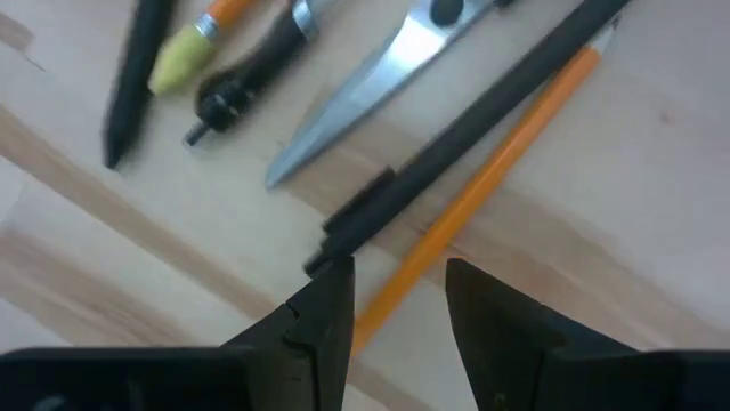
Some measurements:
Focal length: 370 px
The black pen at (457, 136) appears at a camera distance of 5 in.
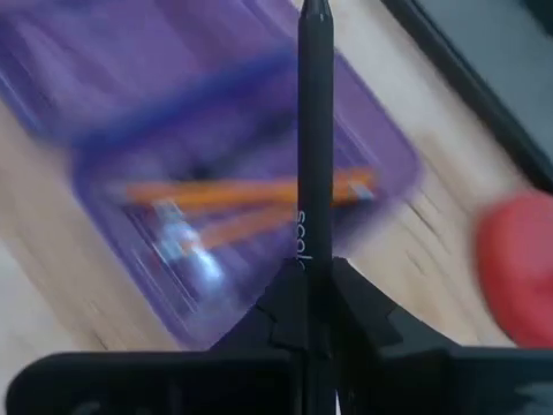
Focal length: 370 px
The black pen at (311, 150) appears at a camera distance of 4 in.
